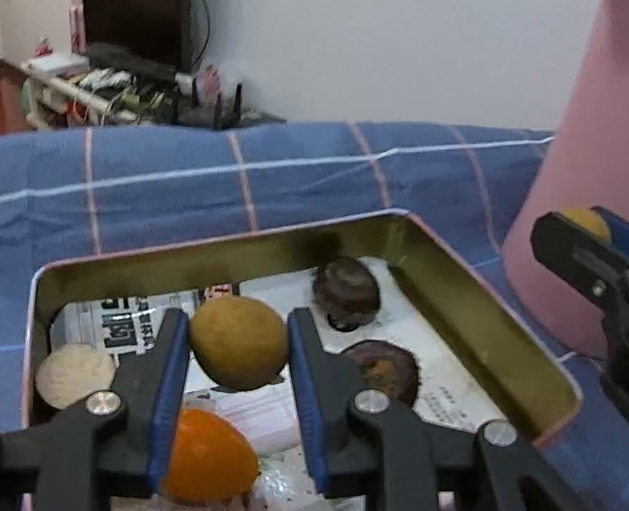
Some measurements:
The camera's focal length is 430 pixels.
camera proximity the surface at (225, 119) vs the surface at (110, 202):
the surface at (110, 202)
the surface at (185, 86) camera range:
1.3 m
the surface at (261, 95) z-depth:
1.4 m
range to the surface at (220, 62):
1.4 m
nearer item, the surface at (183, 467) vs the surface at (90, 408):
the surface at (90, 408)
